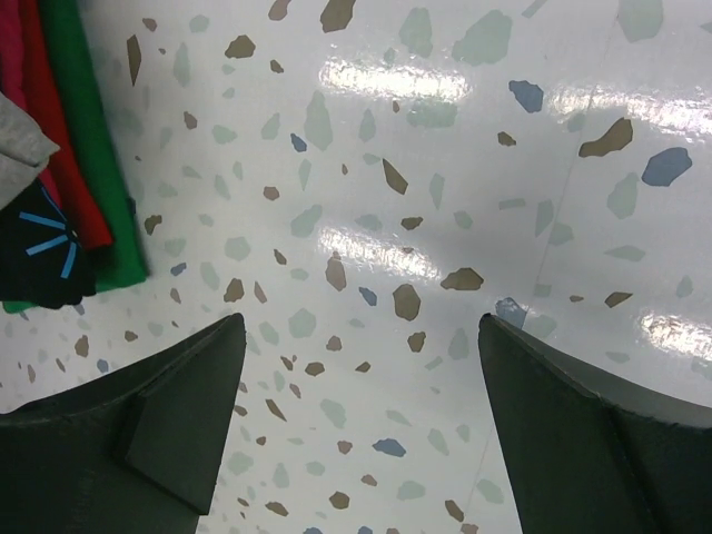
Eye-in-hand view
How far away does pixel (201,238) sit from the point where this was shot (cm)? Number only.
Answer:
26.5
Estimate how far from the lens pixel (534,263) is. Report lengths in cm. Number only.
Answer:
18.6
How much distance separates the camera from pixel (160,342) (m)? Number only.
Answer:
0.309
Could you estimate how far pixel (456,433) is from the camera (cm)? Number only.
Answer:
22.5
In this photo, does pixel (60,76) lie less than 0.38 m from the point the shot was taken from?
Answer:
yes
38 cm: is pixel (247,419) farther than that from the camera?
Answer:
no
